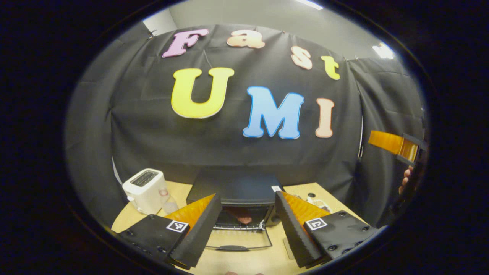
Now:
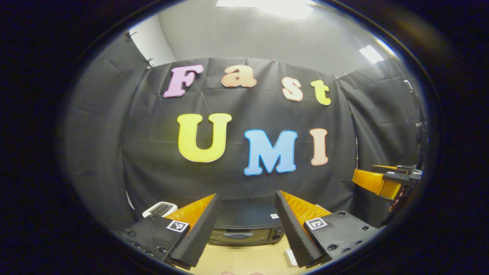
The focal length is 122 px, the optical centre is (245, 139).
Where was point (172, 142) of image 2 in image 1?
[165, 97]
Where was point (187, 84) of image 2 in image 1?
[189, 44]
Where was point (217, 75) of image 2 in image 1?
[222, 37]
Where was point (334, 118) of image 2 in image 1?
[342, 94]
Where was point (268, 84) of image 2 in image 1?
[277, 49]
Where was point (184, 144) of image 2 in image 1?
[178, 98]
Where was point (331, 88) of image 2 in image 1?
[341, 66]
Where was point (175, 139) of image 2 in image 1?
[169, 94]
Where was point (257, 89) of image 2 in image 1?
[264, 51]
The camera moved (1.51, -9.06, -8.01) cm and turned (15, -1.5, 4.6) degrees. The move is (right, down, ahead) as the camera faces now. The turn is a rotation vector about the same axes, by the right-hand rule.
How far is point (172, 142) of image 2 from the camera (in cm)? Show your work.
Same point in image 1: (165, 97)
Lens distortion: too large to triangulate
Depth ≈ 70.2 cm
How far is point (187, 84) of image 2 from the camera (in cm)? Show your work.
Same point in image 1: (189, 44)
Lens distortion: too large to triangulate
Depth ≈ 77.3 cm
